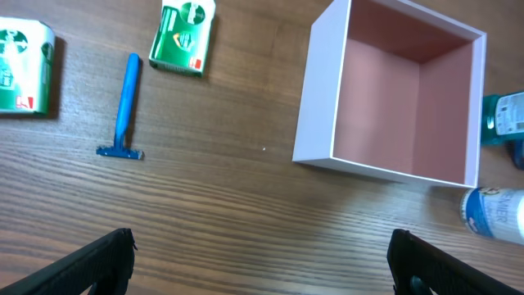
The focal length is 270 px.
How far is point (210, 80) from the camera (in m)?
0.316
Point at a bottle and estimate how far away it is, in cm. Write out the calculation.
Location: (503, 106)
Endpoints: (502, 96), (502, 142)
Size in pixels = 142 − 96 = 46 px
Physical size ≈ 7.0 cm
Depth = focal length × physical size ÷ size in pixels = 270 × 7.0 ÷ 46 = 41.1 cm
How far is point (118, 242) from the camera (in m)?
0.085
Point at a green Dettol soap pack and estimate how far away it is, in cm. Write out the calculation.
Location: (178, 49)
Endpoints: (158, 29), (209, 39)
Size in pixels = √((209 − 158)² + (39 − 29)²) = 52 px
Physical size ≈ 5.3 cm
Depth = focal length × physical size ÷ size in pixels = 270 × 5.3 ÷ 52 = 27.5 cm
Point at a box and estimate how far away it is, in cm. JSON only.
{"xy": [388, 127], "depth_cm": 38.1}
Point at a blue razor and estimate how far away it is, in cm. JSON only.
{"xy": [115, 151], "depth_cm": 27.3}
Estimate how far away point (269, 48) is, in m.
0.341
